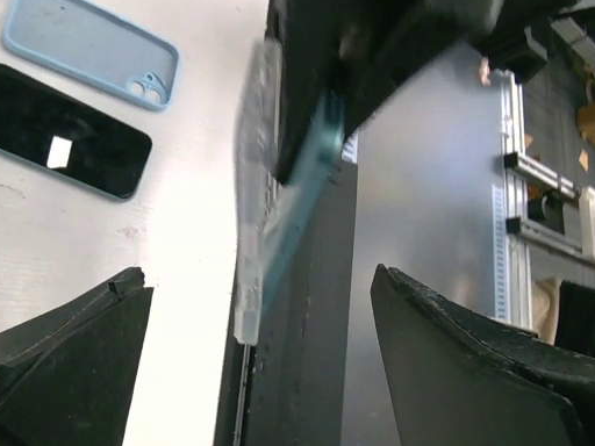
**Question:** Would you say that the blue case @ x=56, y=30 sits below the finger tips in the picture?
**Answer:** No.

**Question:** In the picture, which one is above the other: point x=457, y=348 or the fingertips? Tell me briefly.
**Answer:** In the picture, the fingertips are above point x=457, y=348.

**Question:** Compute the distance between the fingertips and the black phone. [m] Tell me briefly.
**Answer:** That's about 0.314m.

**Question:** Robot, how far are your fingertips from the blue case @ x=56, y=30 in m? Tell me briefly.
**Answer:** The fingertips are 0.365m from the blue case.

